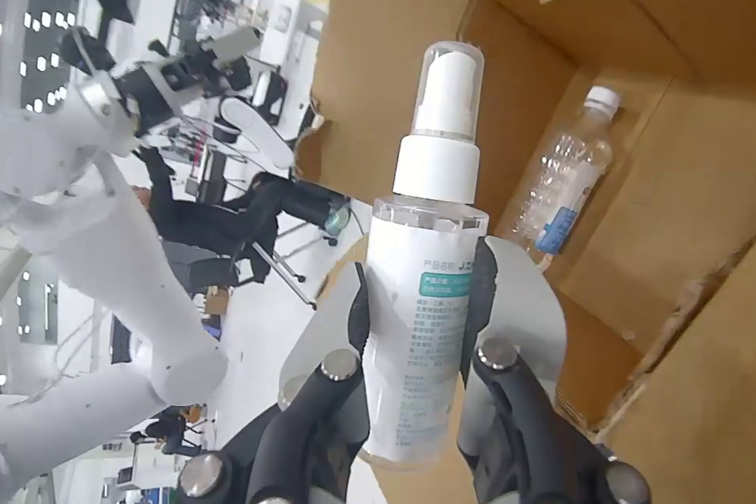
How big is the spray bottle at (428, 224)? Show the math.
Physical size: about 13.9 cm
Endpoints: (382, 464), (464, 44)
Size in the image = sqrt((464 - 382)^2 + (464 - 44)^2) = 428 px
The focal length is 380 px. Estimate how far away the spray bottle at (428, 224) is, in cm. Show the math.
Depth = focal length * physical size / size in the image = 380 * 13.9 / 428 = 12.3 cm
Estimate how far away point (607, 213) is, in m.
0.360
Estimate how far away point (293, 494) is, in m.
0.061
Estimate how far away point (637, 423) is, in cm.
16.5
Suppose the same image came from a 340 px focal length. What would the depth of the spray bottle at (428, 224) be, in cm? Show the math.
Depth = focal length * physical size / size in the image = 340 * 13.9 / 428 = 11.0 cm
